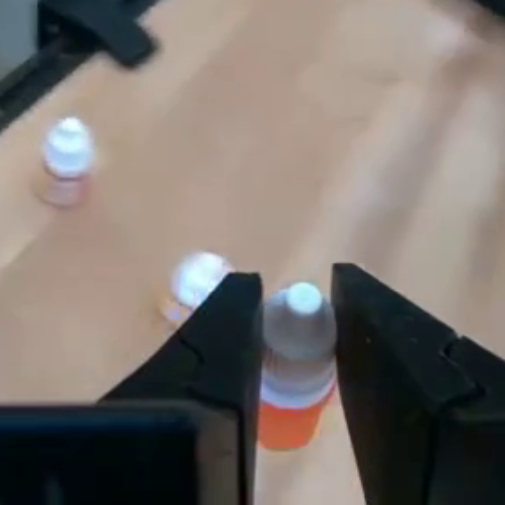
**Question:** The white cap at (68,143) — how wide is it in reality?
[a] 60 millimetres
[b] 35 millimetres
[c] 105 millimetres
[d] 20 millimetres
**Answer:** [d]

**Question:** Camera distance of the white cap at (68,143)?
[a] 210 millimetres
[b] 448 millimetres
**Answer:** [a]

